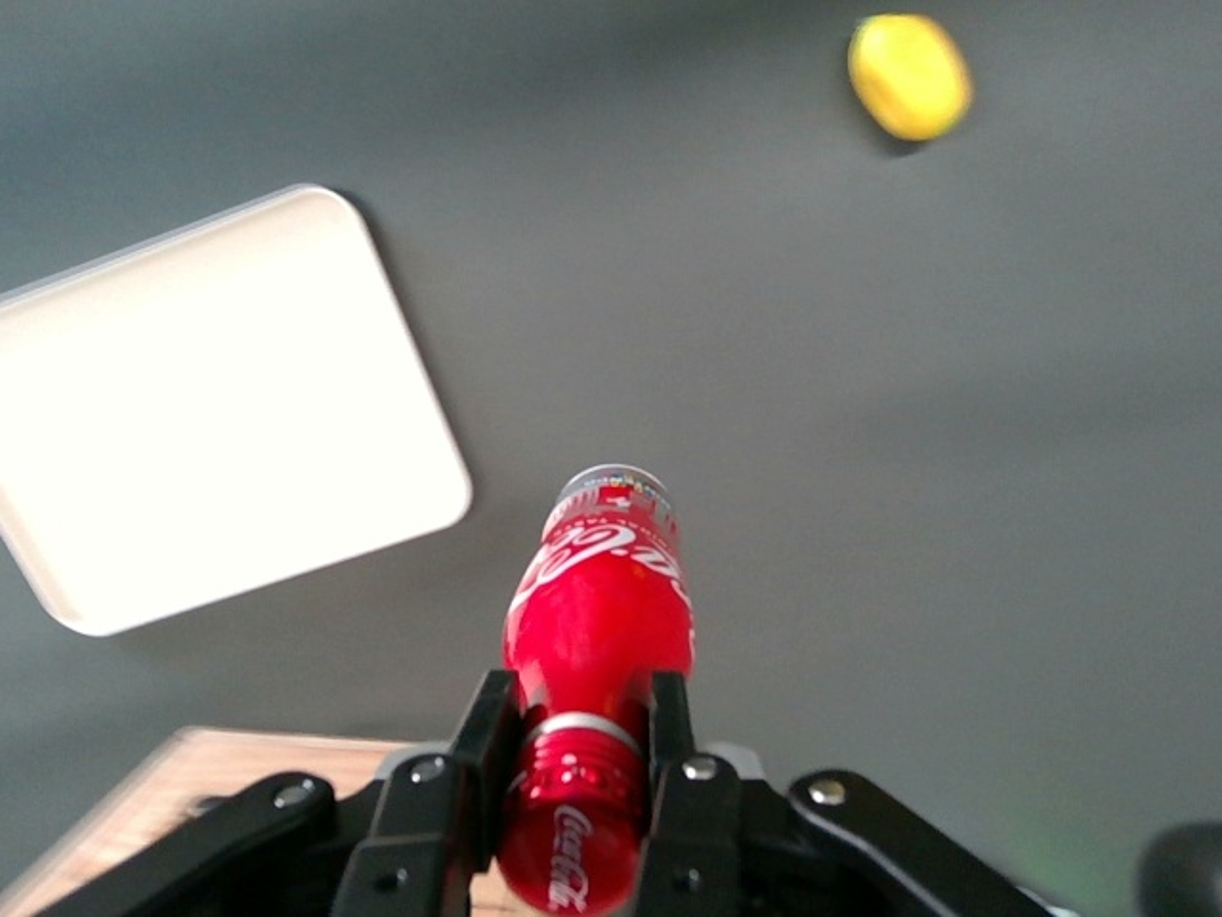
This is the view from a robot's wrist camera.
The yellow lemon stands 1.2in high.
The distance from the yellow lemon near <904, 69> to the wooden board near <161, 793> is 29.5in.
